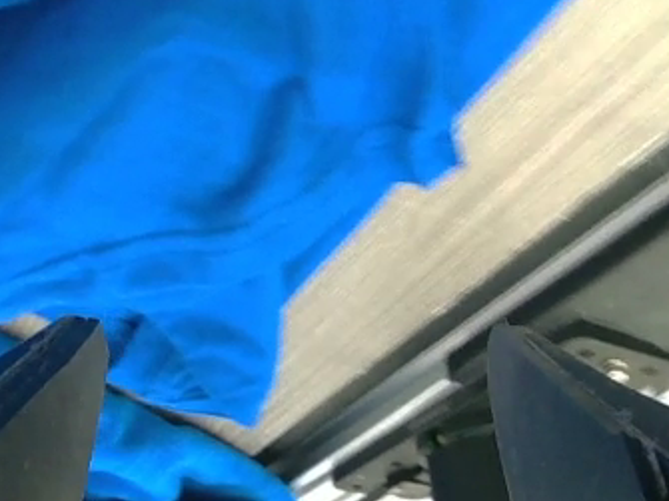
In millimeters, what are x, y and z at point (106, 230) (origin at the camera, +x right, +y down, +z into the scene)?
(-67, -6, 230)

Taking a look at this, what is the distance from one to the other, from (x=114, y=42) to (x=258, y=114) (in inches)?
1.90

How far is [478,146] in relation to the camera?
240 mm

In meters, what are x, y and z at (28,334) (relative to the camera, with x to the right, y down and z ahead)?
(-0.121, 0.033, 0.306)

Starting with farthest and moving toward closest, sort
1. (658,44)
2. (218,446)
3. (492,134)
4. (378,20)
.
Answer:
(218,446) > (492,134) > (658,44) > (378,20)

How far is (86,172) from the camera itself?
209 millimetres

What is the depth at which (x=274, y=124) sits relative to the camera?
0.669 feet

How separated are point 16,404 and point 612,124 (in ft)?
0.631

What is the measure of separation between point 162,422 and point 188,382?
76 mm

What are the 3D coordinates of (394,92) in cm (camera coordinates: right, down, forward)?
(1.6, -4.1, 20.5)

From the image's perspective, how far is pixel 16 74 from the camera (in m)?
0.165

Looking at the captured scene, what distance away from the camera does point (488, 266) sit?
294 mm

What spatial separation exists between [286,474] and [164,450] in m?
0.119

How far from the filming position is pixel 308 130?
207mm

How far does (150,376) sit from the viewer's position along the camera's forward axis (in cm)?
30.2

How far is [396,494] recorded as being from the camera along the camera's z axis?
0.477 meters

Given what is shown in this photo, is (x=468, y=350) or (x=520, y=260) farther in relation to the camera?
(x=468, y=350)

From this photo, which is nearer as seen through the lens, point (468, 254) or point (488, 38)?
point (488, 38)

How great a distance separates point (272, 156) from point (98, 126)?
4.5cm

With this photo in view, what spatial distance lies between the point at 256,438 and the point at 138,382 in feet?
0.421

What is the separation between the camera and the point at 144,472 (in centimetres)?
36.8

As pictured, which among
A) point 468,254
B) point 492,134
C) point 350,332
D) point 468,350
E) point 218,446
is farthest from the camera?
point 218,446

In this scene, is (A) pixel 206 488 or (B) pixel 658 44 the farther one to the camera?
(A) pixel 206 488
